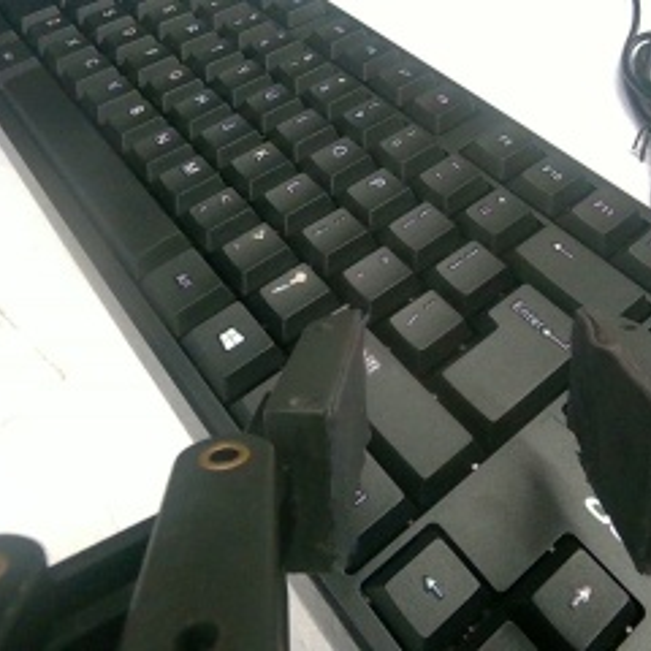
Is the black keyboard @ [283, 183] farther from the camera than the key @ [503, 381], or is it the other way around? the black keyboard
how wide would u say the key @ [503, 381] is 0.8 inches
Distance, the black keyboard @ [283, 183] to the key @ [503, 381]? 3.4 inches
